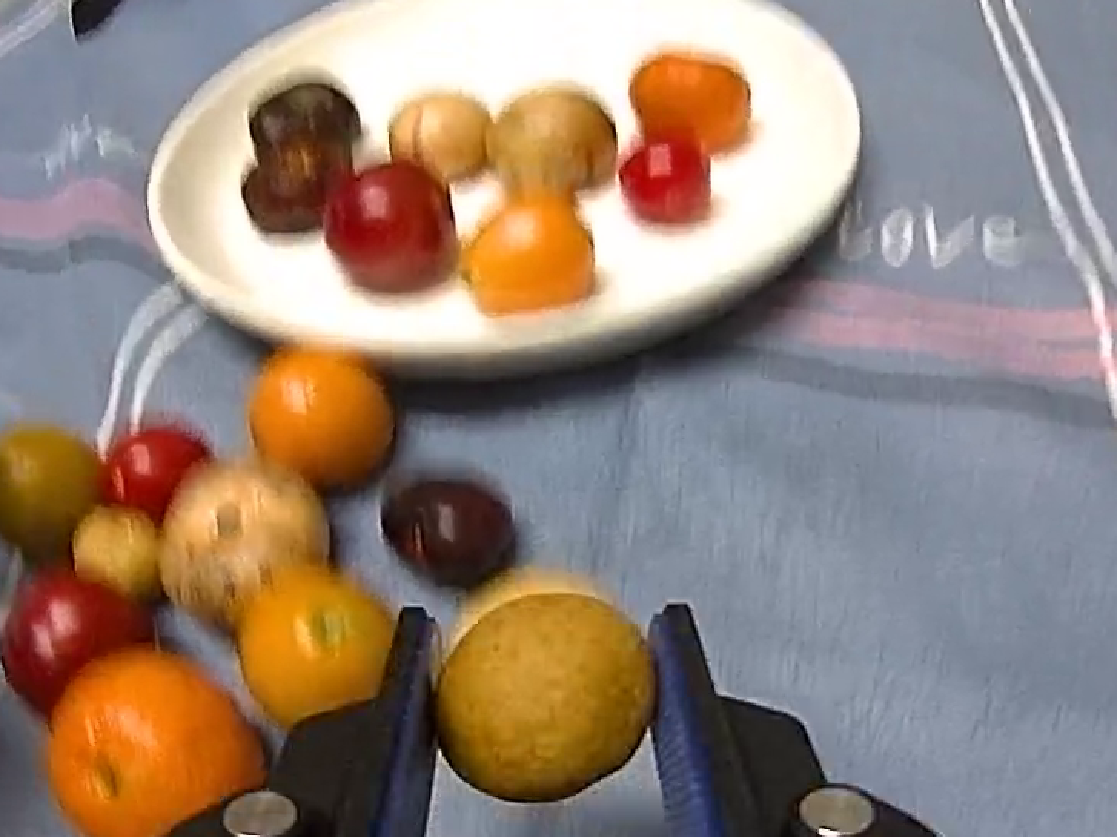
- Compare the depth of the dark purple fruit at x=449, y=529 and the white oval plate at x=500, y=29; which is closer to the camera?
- The dark purple fruit.
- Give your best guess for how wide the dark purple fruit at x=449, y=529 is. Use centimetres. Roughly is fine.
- Roughly 3cm.
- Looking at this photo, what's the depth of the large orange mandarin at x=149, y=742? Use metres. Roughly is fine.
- Roughly 0.16m.
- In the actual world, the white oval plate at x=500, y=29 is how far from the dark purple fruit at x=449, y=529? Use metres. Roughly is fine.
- Roughly 0.27m.
